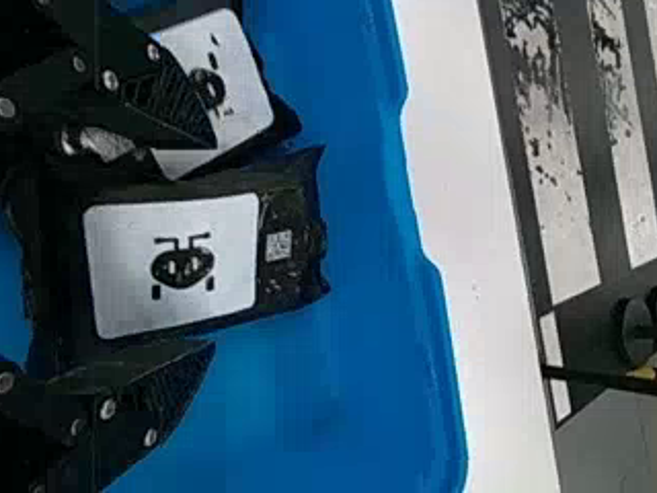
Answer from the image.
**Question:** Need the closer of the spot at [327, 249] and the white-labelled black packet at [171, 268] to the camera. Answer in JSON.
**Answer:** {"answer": "white-labelled black packet at [171, 268]"}

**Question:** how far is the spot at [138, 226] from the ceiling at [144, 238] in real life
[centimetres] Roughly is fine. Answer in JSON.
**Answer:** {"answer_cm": null}

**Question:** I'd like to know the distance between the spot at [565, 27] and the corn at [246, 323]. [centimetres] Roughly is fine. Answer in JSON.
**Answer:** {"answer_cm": null}

